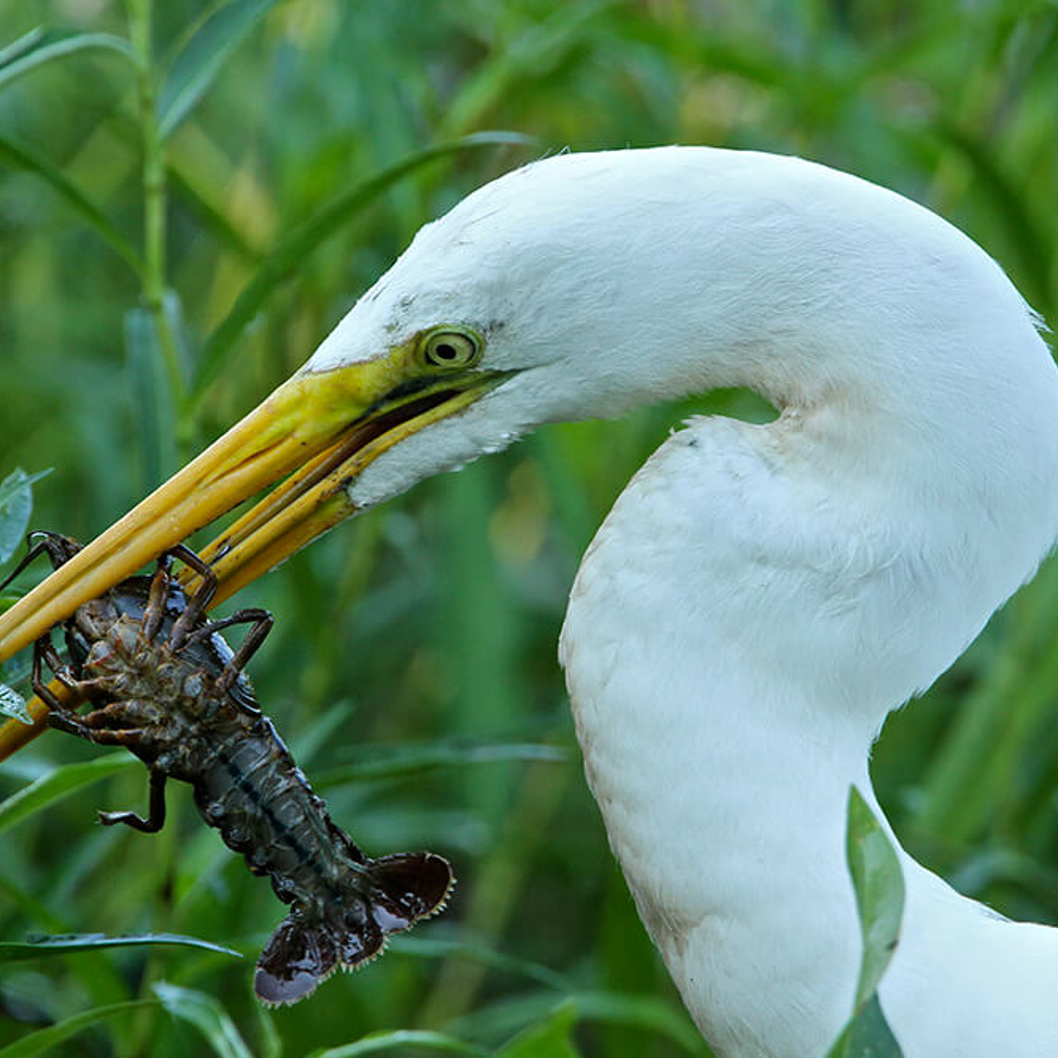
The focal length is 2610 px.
width of the crawfish in centimetres?

3.1 centimetres

What is the longest measurement of the crawfish in centimetres?

10.0 centimetres

What distance separates the green leaf at (30, 955) from the camera in centimetres?

47.1 centimetres

If I drew a straight line from the green leaf at (30, 955) to the crawfish at (227, 764), how long would it be in centimetres?

5.0 centimetres

